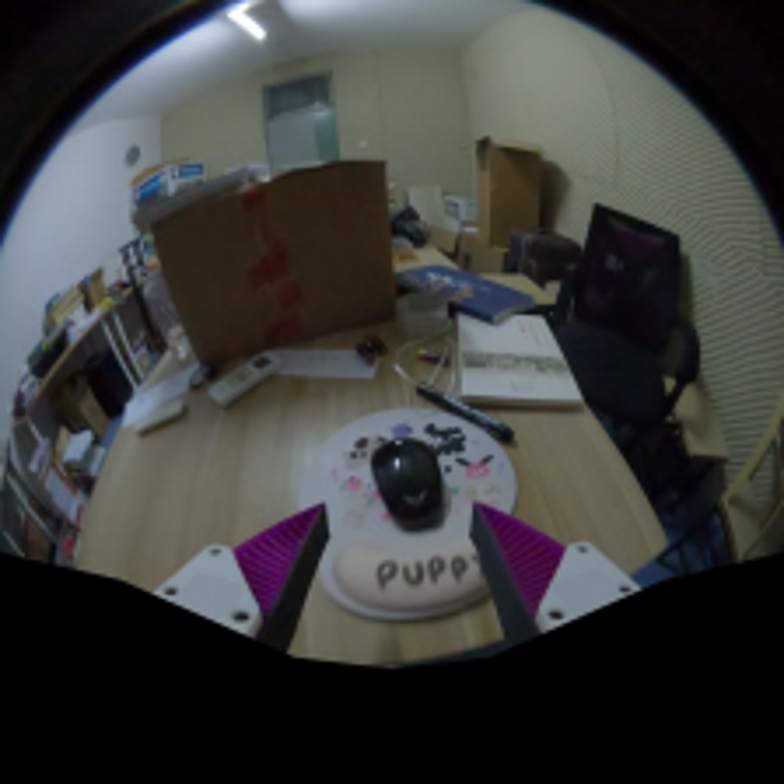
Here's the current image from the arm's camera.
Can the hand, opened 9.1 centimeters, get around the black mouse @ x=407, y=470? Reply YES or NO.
YES.
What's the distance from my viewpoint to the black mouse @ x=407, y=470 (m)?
0.28 meters.
